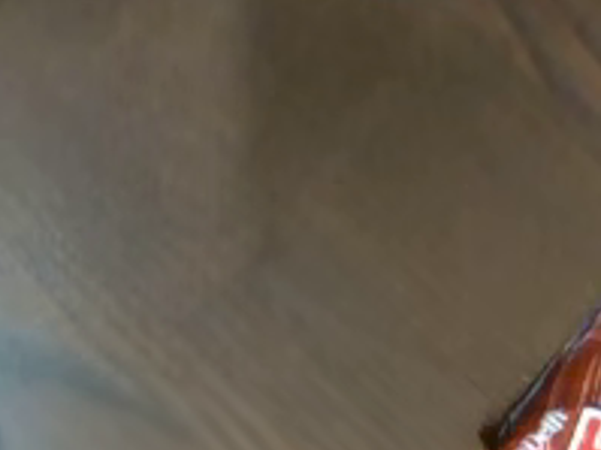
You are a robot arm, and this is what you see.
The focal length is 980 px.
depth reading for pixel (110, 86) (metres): 0.356
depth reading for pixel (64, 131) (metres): 0.352
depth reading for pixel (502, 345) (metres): 0.386
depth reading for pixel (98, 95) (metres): 0.355
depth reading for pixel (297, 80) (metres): 0.370
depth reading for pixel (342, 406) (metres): 0.374
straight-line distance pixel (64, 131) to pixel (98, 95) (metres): 0.018
